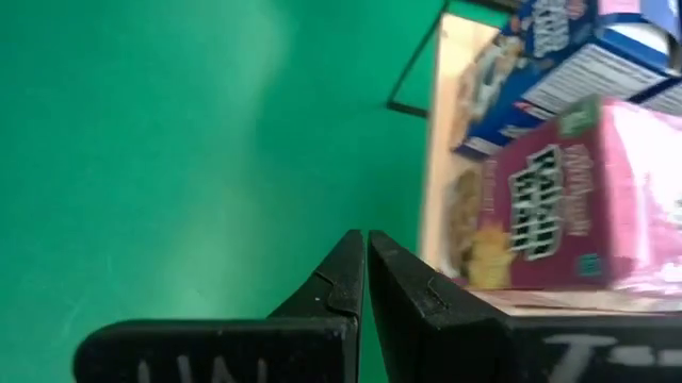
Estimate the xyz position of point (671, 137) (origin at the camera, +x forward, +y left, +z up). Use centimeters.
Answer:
(12.4, -12.0, 1.9)

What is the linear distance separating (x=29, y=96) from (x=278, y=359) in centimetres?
45.1

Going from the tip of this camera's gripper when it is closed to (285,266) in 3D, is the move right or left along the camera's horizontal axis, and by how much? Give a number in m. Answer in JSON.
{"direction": "left", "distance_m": 0.064}

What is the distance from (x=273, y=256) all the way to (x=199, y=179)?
110mm

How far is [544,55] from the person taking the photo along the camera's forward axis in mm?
167

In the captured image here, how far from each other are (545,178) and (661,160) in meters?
0.035

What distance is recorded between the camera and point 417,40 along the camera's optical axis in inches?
18.42

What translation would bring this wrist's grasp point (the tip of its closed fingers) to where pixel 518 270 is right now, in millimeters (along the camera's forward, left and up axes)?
(33, -63, -15)

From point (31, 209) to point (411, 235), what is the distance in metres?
0.370

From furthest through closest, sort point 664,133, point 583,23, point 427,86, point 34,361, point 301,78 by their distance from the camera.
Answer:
1. point 427,86
2. point 301,78
3. point 34,361
4. point 583,23
5. point 664,133

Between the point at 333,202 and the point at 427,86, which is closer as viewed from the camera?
the point at 333,202

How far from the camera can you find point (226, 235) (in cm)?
34.2

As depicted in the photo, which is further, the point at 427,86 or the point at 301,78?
the point at 427,86

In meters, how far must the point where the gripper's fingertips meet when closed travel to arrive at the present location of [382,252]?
0.023

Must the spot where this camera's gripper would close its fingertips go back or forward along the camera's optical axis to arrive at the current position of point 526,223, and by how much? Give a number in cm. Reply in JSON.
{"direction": "forward", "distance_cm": 3.5}

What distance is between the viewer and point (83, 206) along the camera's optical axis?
32.5cm

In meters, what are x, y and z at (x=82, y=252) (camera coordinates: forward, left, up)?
(0.313, 0.234, -0.058)

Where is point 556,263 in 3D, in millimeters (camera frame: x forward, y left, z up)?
(123, -78, -26)

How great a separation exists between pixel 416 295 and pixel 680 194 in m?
0.113

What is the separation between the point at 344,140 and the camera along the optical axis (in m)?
0.400

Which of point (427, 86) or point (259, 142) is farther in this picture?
point (427, 86)

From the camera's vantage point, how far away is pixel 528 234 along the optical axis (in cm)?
14.2

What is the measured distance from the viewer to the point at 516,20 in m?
0.200

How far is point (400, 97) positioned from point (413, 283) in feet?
1.282

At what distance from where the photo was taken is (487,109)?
207 millimetres

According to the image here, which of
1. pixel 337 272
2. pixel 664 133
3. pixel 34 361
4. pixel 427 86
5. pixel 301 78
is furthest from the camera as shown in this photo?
pixel 427 86

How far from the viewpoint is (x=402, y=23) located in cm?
47.2
